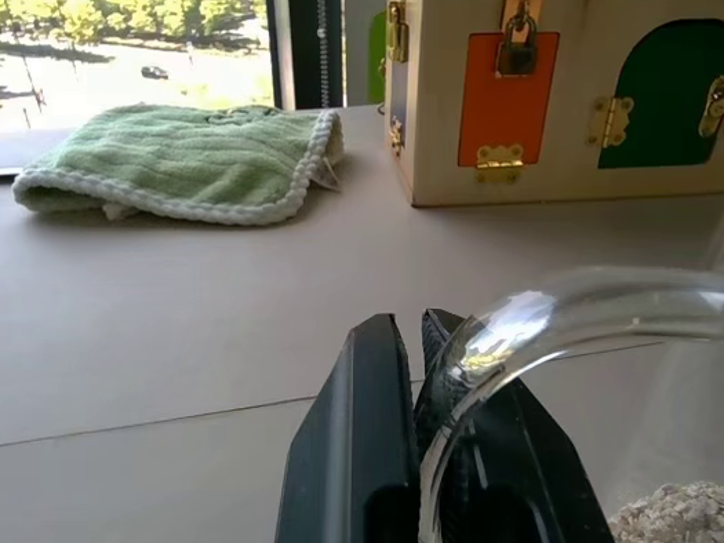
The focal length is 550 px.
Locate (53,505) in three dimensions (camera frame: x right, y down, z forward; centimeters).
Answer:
(-9.5, 7.2, 16.0)

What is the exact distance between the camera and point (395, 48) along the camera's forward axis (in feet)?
1.125

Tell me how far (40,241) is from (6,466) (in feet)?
0.569

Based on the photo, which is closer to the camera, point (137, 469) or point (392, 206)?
point (137, 469)

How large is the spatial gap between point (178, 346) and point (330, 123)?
22.2cm

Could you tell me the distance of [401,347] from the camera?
0.258 ft

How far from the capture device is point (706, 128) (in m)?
0.325

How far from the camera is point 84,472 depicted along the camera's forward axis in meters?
0.171

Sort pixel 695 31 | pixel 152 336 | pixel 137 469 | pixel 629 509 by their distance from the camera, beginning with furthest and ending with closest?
pixel 695 31, pixel 152 336, pixel 137 469, pixel 629 509

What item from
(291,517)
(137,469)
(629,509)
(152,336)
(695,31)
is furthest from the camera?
(695,31)

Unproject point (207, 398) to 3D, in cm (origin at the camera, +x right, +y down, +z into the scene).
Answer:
(-5.8, 4.8, 20.1)

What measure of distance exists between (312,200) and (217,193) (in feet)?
0.201

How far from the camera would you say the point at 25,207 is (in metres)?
0.334

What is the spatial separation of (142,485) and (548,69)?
28.1cm

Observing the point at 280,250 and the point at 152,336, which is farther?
the point at 280,250

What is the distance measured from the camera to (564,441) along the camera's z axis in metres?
0.067

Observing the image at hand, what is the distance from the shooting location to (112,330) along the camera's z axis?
0.781 ft

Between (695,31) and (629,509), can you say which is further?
(695,31)

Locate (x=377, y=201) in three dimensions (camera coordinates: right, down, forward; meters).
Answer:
(0.010, -0.044, 0.351)

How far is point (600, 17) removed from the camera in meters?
0.285

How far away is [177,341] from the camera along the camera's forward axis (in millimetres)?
231

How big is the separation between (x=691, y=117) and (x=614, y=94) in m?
0.052

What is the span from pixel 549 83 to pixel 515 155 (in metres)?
0.044
